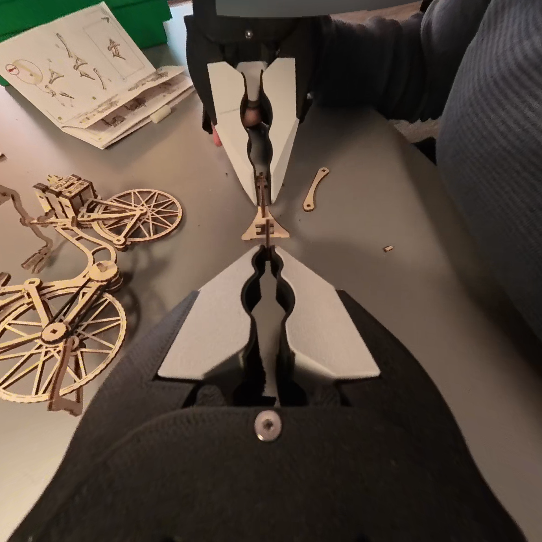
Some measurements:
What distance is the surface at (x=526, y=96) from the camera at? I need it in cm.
12.1 cm
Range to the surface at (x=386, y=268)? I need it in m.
0.174 m
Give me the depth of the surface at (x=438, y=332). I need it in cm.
15.0 cm
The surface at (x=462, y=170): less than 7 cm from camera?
no
